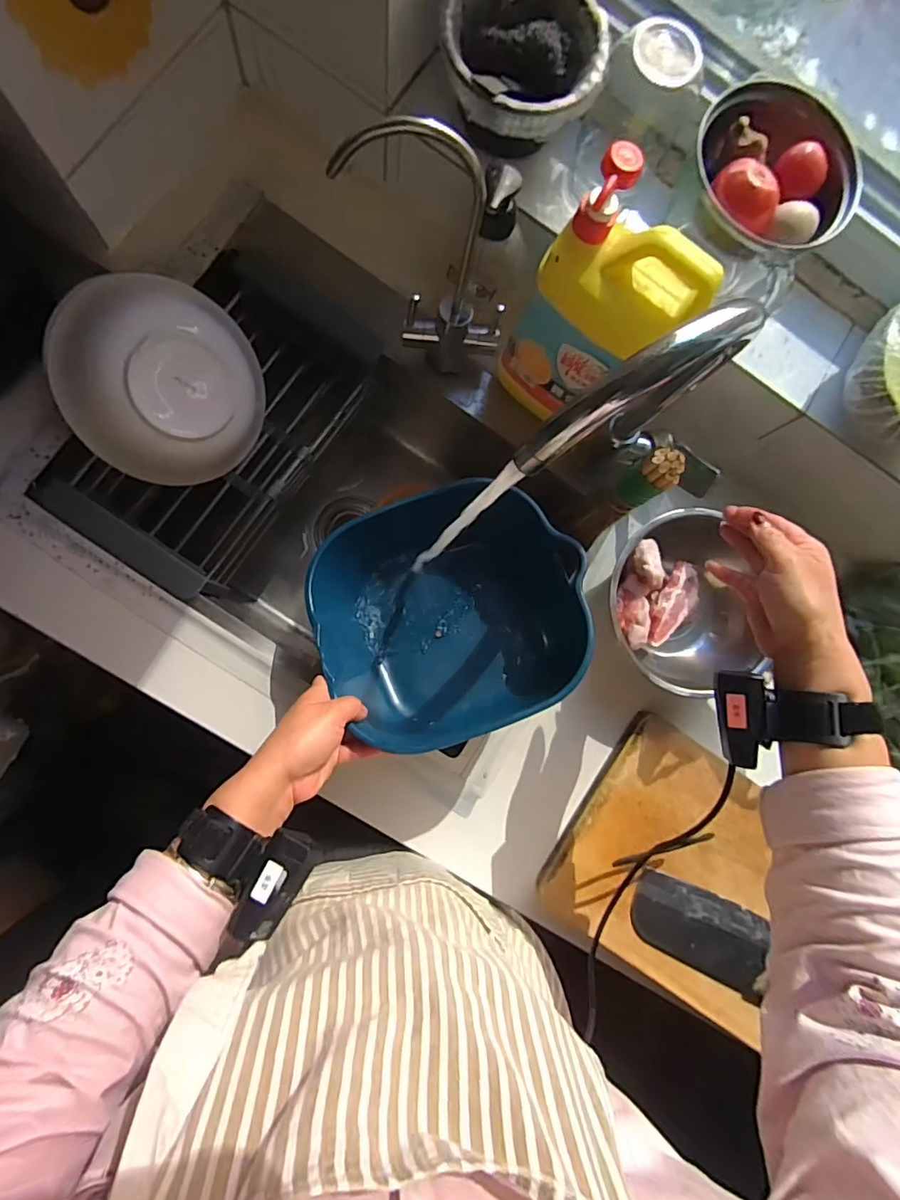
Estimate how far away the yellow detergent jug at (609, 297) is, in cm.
48.8
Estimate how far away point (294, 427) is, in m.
0.58
